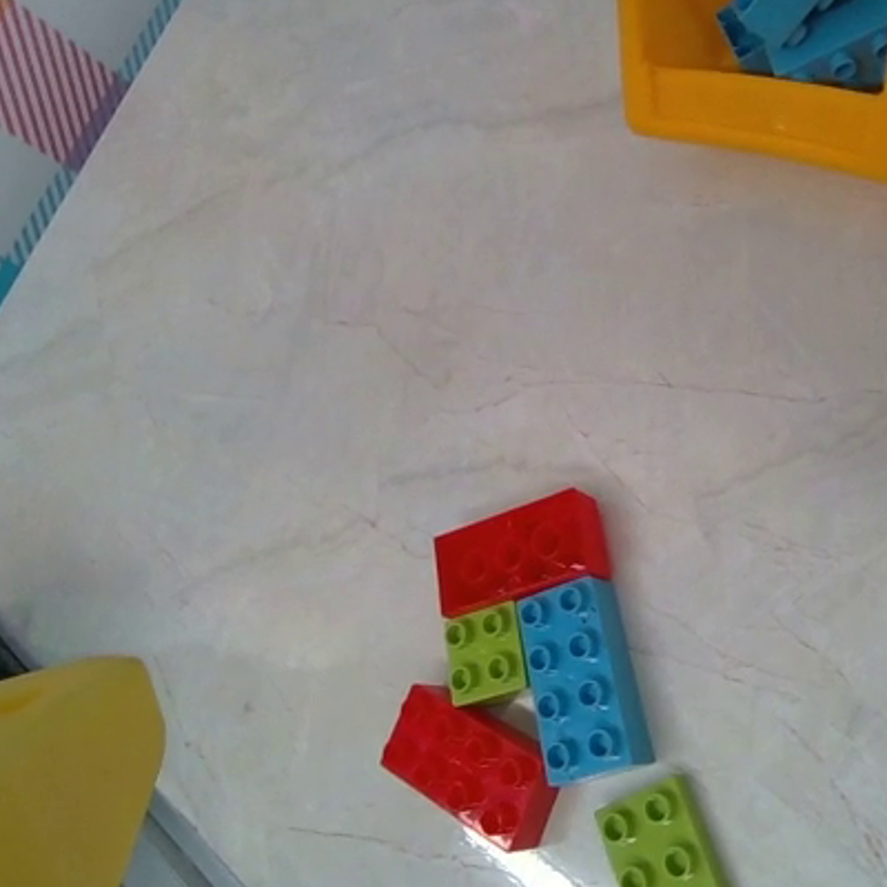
The true length of the red lego at pixel (477, 766), not its pixel size, is 2.6 inches.
The real-world width of the red lego at pixel (477, 766) is close to 1.3 inches.
In camera coordinates, the red lego at pixel (477, 766) has a depth of 11.8 inches.
